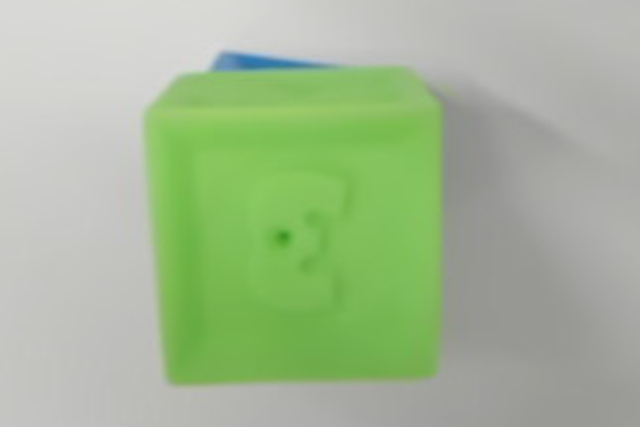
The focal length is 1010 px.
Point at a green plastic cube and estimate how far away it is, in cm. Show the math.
Pixel: (294, 178)
Opposite edges: (154, 228), (439, 222)
Span in the image = √((439 − 154)² + (228 − 222)²) = 285 px
Actual span ≈ 5.4 cm
Depth = focal length × actual span / span in the image = 1010 × 5.4 / 285 = 19.1 cm
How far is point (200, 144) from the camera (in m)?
0.184
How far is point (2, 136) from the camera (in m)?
0.286
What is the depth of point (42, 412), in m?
0.311
